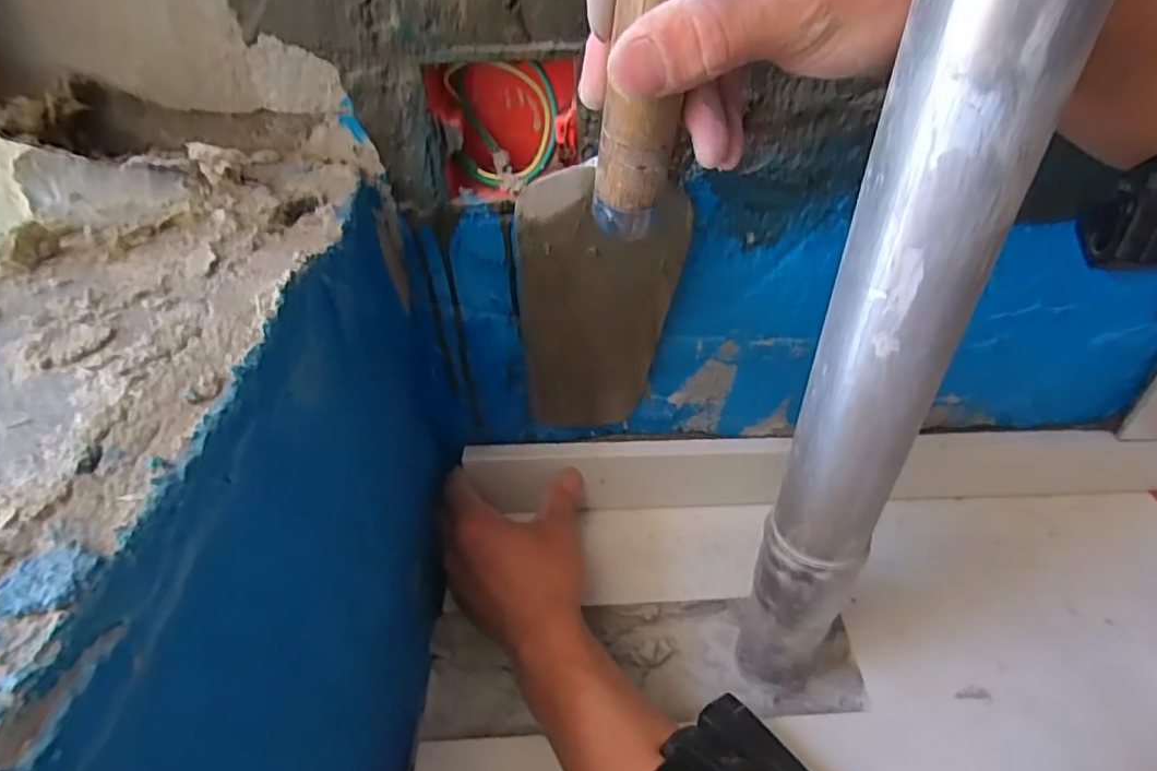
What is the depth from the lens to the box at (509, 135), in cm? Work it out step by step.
Edge pixels: (426, 105), (577, 105)
Physical size parallel to the image plane: about 8.4 cm
Size in the image = 577 - 426 = 151 px
Focal length: about 630 px
Depth = focal length * physical size / size in the image = 630 * 8.4 / 151 = 35.0 cm
